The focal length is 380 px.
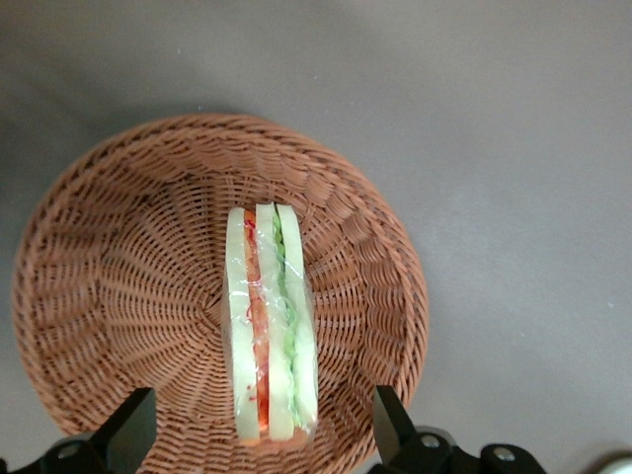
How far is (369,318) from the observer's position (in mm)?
306

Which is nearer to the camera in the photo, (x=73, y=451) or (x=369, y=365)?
(x=73, y=451)

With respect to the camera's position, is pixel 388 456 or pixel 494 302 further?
pixel 494 302

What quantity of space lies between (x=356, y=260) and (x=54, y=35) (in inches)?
11.04

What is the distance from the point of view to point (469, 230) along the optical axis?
30.7 centimetres

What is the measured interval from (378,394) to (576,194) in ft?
0.85

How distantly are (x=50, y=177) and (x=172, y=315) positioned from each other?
5.75 inches

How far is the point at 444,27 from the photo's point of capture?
0.911ft

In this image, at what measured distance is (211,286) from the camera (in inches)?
11.76

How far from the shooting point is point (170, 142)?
24.5 cm

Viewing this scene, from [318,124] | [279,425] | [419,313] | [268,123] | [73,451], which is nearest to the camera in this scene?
[73,451]

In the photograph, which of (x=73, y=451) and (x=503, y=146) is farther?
(x=503, y=146)

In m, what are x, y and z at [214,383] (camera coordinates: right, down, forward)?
(-0.087, 0.118, 0.318)

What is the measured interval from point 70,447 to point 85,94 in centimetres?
27.7

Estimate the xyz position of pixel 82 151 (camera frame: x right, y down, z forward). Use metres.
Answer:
(-0.185, -0.071, 0.298)

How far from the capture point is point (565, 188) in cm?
29.9

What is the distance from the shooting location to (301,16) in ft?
0.91

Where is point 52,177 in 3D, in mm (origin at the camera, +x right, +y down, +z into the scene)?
(-211, -51, 303)

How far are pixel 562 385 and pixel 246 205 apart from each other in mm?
312

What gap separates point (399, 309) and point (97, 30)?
11.83 inches

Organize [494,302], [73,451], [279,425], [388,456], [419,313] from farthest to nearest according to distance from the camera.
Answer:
1. [494,302]
2. [419,313]
3. [279,425]
4. [388,456]
5. [73,451]

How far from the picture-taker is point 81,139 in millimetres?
296

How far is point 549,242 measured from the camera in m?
0.31
